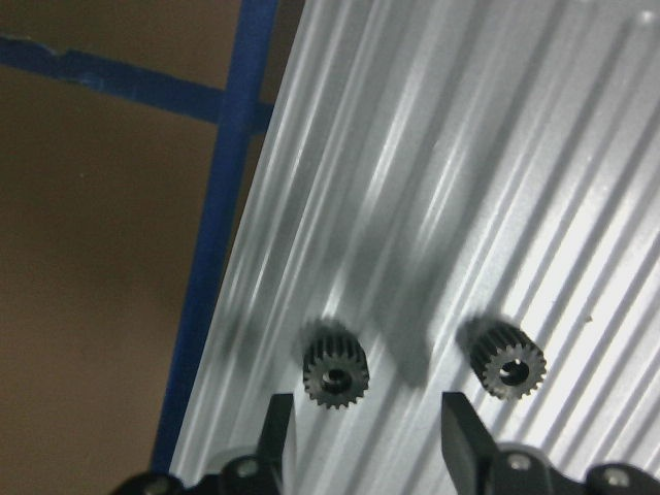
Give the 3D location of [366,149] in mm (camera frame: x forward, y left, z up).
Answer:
(145, -10, 30)

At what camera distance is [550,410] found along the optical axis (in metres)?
0.171

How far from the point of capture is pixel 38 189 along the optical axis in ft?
0.494

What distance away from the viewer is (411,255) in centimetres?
15.5

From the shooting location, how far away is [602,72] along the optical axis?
0.139 m

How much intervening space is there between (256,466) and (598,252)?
0.122 meters

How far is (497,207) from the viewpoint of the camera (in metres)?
0.150

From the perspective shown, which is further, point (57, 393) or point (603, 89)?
point (57, 393)

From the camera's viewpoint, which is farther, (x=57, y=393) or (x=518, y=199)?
(x=57, y=393)

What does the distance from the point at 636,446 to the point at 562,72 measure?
137mm

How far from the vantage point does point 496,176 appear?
0.484 feet

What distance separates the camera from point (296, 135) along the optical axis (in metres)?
0.144

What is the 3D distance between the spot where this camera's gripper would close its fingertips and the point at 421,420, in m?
0.024

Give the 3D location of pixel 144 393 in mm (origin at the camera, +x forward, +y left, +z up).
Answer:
(171, 67, -52)

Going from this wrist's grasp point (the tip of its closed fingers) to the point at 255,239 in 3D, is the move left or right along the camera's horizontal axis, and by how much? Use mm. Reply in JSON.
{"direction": "left", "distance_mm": 36}

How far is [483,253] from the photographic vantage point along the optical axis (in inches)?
6.08

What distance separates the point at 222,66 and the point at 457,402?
12.2cm

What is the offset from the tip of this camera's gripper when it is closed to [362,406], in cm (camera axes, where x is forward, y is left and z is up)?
(1.0, 0.1, 0.1)

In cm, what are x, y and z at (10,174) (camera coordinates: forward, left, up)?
(14.9, 10.1, 2.3)

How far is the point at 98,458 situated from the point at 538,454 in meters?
0.162

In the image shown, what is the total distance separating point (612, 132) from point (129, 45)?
14.5 centimetres

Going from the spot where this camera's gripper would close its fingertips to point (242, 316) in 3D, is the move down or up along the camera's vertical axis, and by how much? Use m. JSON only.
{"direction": "up", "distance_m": 0.035}

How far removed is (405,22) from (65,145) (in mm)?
108

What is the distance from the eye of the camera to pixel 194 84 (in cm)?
14.2
